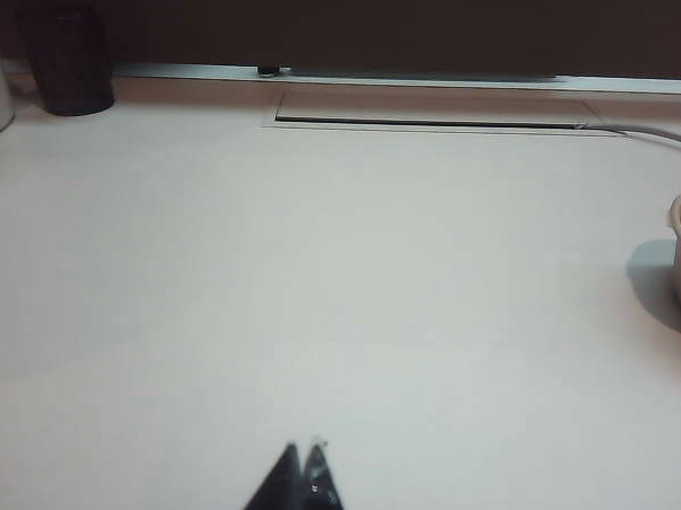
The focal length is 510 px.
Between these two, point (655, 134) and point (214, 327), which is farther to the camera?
point (655, 134)

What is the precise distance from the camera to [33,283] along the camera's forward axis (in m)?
0.329

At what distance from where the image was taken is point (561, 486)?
0.219m

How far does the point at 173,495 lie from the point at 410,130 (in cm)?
42.6

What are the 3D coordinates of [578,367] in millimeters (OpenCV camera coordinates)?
(129, 61, 275)

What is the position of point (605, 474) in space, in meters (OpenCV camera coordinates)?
(0.118, 0.097, 0.224)

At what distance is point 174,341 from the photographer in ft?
0.947

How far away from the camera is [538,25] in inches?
23.78

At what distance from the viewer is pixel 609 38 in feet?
1.998

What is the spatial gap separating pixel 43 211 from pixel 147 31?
0.333m

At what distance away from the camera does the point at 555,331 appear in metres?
0.298

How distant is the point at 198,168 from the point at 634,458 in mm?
388

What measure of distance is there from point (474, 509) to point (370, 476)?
0.148 feet

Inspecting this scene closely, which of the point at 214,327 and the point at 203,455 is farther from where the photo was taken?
the point at 214,327

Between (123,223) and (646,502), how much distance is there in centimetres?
36.2

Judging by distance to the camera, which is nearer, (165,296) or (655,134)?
(165,296)

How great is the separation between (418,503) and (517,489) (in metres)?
0.044

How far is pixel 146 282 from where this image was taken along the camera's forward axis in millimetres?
331

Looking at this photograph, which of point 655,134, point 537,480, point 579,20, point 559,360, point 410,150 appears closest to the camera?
point 537,480

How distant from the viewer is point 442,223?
39.3 cm

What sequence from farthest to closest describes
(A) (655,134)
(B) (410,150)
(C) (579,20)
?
1. (C) (579,20)
2. (A) (655,134)
3. (B) (410,150)

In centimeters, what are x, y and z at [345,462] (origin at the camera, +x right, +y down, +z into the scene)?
(0.2, 9.3, 22.8)

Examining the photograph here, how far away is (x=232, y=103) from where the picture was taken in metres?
0.600
